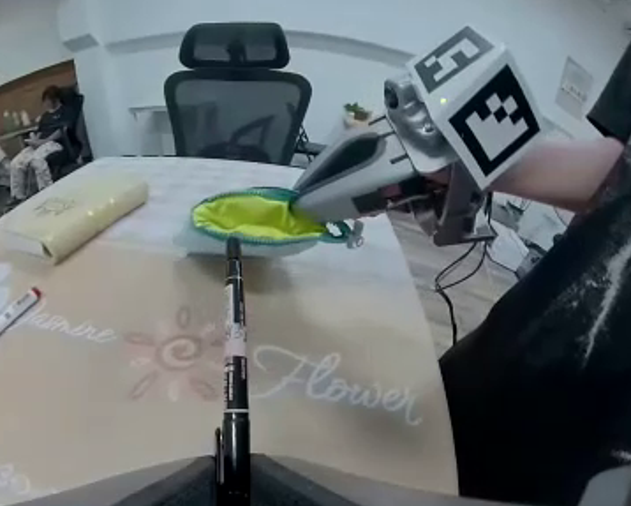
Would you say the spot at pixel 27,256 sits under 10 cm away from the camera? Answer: No.
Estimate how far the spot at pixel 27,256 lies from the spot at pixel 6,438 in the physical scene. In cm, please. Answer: 30.5 cm.
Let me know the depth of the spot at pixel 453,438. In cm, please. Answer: 21.9 cm.
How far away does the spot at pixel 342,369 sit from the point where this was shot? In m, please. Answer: 0.245 m.
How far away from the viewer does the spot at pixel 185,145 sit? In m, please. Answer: 1.005 m.
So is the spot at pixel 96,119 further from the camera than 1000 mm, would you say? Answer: Yes.
